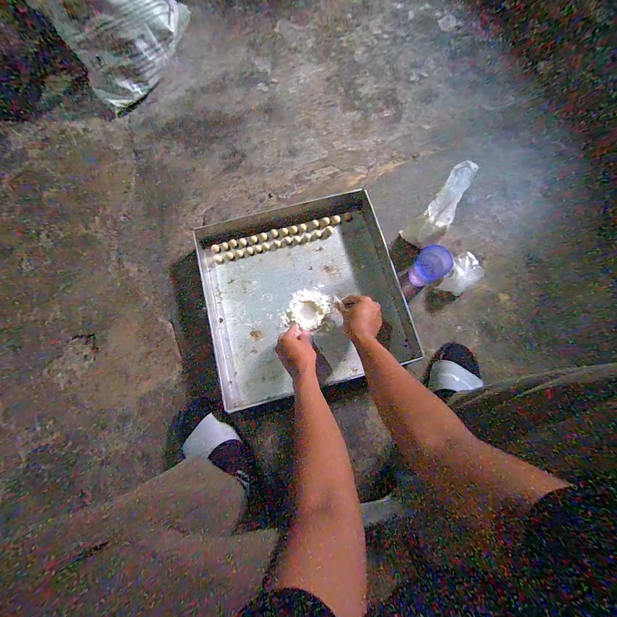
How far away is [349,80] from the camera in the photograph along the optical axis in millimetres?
873

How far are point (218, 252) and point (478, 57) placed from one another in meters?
1.00

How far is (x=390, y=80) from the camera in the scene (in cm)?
88.1

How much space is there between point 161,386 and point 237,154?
26.11 inches

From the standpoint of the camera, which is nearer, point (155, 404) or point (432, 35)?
point (155, 404)

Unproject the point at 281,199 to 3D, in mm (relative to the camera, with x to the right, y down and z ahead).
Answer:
(-75, -299, 777)

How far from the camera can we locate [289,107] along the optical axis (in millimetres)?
848

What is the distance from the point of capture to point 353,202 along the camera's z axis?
0.73 m

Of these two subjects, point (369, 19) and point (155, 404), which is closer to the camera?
point (155, 404)

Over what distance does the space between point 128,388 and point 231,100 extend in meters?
0.87

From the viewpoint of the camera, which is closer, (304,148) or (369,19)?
(304,148)

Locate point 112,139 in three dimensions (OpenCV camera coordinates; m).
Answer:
(-0.575, -0.496, 0.831)

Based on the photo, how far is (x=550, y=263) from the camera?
0.66 m

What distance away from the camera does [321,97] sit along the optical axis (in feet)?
2.82

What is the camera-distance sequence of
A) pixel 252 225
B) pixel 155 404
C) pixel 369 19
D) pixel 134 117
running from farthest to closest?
1. pixel 369 19
2. pixel 134 117
3. pixel 252 225
4. pixel 155 404

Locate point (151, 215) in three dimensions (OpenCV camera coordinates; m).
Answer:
(-0.434, -0.257, 0.781)

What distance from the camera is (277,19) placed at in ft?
3.11

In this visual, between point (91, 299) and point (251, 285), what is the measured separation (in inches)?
16.74

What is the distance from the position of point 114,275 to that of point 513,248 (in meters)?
1.04

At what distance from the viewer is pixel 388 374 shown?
49.2 cm

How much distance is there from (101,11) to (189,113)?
10.38 inches

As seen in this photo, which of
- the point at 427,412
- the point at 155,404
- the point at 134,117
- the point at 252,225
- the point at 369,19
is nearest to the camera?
the point at 427,412

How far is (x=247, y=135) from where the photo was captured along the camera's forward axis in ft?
2.71
